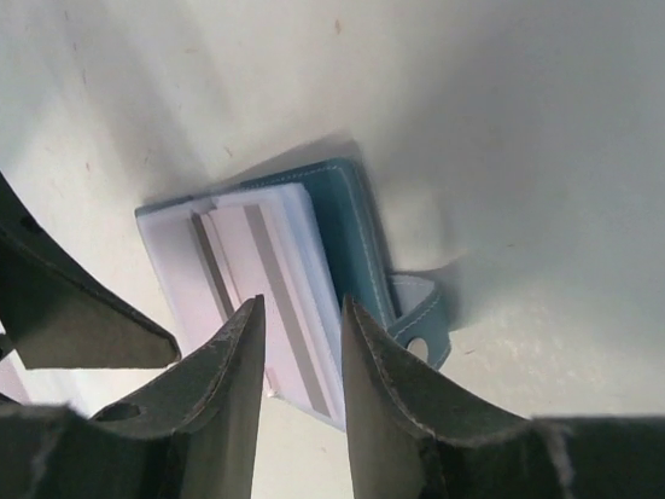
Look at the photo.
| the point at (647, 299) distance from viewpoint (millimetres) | 123 |
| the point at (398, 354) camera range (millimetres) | 100 |
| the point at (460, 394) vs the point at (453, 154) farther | point at (453, 154) |
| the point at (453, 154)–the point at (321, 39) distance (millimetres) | 54 |
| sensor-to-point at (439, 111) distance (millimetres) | 140 |
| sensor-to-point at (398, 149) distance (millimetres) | 153 |
